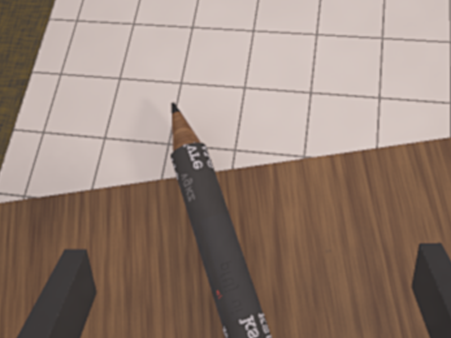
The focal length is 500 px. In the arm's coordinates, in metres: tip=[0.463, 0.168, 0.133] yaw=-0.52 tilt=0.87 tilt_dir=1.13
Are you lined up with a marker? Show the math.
Marker: at (219, 246)
Where the gripper would land if lowered straight down: (273, 285)
Offset right in the image ~ -0.021 m
Offset up in the image ~ 0.015 m
Image right, in the arm's axes = (cos(yaw), sin(yaw)) = (cos(-0.52), sin(-0.52)) = (0.868, -0.497)
Image up, in the arm's axes = (-sin(yaw), cos(yaw)) = (0.497, 0.868)
Move = offset right * image right + offset up * image up = -0.021 * (0.868, -0.497) + 0.015 * (0.497, 0.868) = (-0.011, 0.023) m
New position = tip + move = (0.463, 0.168) + (-0.011, 0.023) = (0.452, 0.191) m
Distance to move = sqrt((-0.011)**2 + 0.023**2) = 0.025 m
Lined up (within 0.02 m)? 0.025 >= 0.02, so no
